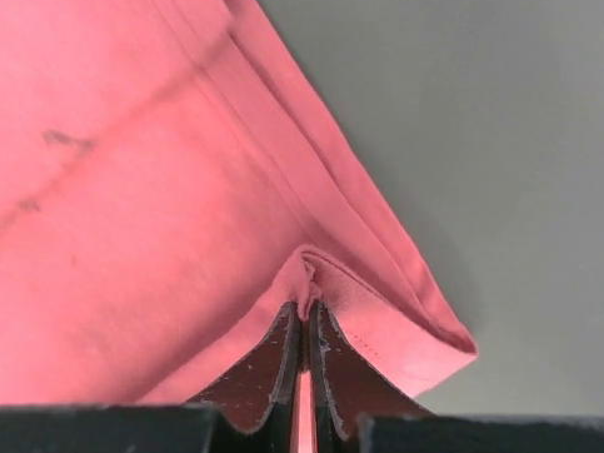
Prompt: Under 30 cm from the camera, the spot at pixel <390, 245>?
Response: yes

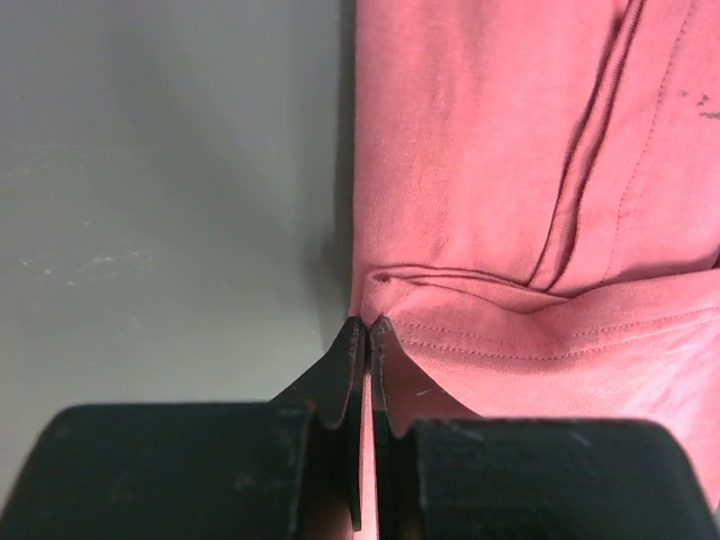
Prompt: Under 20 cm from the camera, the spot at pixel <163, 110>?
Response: yes

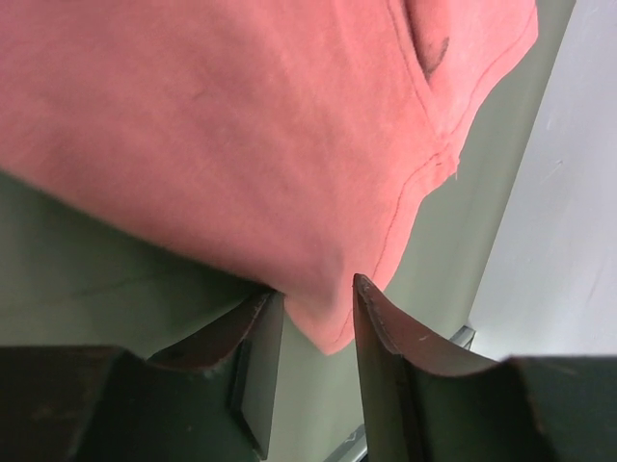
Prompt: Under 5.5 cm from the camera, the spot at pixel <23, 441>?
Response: yes

